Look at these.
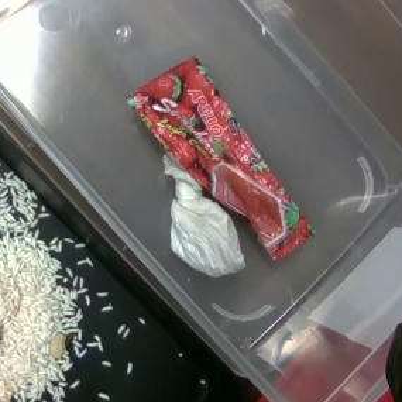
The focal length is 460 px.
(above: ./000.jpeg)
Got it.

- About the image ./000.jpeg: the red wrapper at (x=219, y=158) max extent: 13.6 centimetres
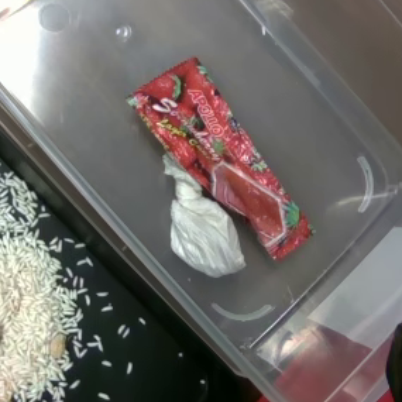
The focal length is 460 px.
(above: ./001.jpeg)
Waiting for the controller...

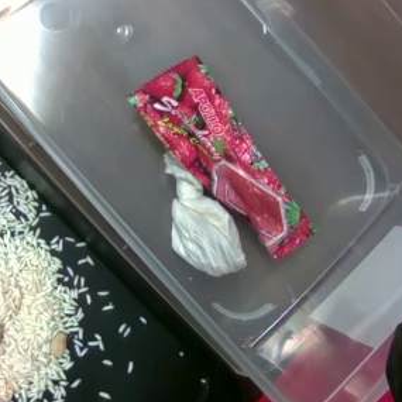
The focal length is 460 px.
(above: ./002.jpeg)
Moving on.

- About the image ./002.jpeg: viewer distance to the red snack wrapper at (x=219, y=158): 27.6 centimetres
